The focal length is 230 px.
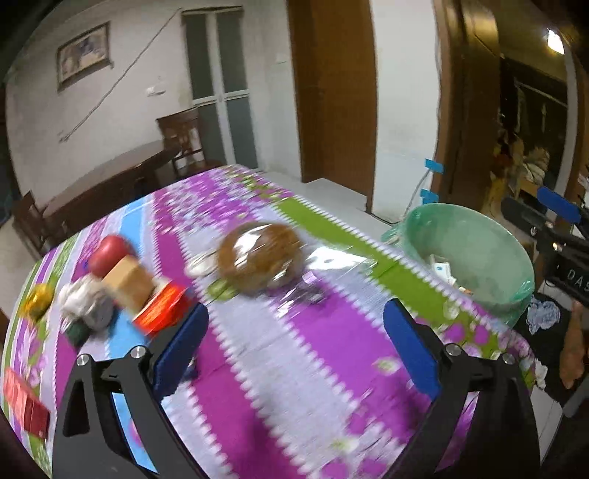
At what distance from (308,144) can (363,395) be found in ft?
7.705

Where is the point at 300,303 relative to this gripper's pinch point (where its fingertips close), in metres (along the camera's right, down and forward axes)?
(0.004, 0.021, 0.080)

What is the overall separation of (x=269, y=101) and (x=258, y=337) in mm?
2643

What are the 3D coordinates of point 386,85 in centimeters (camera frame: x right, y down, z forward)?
(63.5, -111.9, 121.1)

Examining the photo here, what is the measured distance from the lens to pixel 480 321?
0.158 m

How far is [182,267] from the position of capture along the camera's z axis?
10.52 inches

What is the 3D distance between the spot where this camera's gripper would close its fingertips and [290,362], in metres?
0.067

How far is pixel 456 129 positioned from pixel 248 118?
6.938 feet

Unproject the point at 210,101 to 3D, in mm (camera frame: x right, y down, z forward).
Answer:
(-917, -1504, 1920)

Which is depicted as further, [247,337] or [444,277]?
[444,277]

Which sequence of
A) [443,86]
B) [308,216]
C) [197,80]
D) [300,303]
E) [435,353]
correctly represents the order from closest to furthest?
[435,353] → [300,303] → [308,216] → [443,86] → [197,80]

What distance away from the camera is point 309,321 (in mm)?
193

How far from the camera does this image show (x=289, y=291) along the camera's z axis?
0.729 ft

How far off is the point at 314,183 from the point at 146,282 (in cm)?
241.0

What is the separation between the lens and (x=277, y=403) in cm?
13.5

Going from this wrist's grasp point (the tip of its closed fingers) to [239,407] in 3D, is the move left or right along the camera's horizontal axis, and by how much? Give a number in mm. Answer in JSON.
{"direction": "left", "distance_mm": 42}

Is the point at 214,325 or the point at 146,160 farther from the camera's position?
the point at 146,160

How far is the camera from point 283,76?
181.0 centimetres

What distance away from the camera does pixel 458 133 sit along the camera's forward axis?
1.101 m

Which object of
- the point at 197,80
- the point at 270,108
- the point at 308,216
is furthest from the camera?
the point at 270,108

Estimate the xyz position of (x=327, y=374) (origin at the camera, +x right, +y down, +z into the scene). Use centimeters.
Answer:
(2.4, 9.9, 15.1)

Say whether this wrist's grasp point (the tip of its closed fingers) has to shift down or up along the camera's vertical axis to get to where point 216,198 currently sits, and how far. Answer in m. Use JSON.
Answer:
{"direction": "up", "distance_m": 0.126}

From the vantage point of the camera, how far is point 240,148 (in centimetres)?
241.1

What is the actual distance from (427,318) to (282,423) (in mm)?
153

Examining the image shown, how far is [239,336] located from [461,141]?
68.61 inches

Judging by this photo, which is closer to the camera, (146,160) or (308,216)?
(308,216)

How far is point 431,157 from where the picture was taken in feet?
4.008
